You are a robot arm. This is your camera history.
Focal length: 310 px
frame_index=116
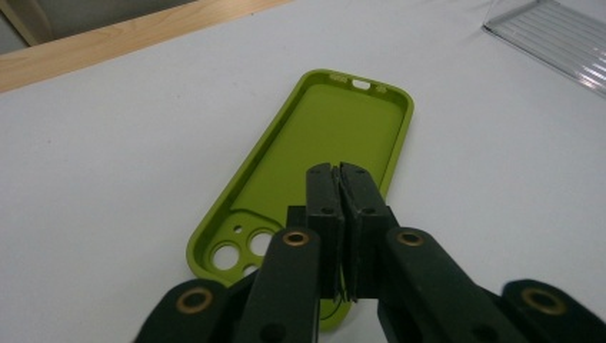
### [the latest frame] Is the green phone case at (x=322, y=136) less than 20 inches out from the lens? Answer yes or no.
yes

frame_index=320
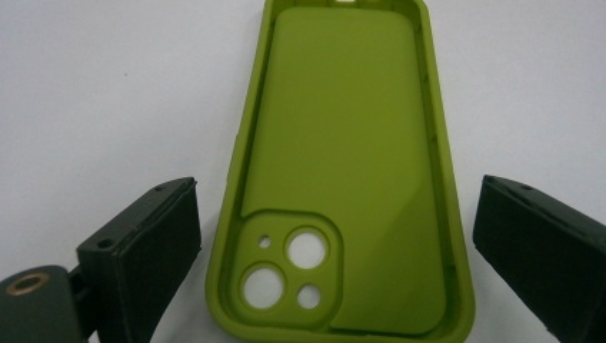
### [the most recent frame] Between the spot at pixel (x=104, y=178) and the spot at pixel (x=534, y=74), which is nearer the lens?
Pretty sure it's the spot at pixel (x=104, y=178).

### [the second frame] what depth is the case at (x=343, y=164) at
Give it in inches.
I'd estimate 4.6 inches.

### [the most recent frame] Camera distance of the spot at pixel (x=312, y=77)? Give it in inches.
I'd say 5.3 inches.

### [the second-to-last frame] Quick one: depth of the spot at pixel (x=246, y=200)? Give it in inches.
6.4 inches, roughly.

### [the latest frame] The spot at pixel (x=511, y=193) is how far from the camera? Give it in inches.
The camera is 3.0 inches from the spot at pixel (x=511, y=193).

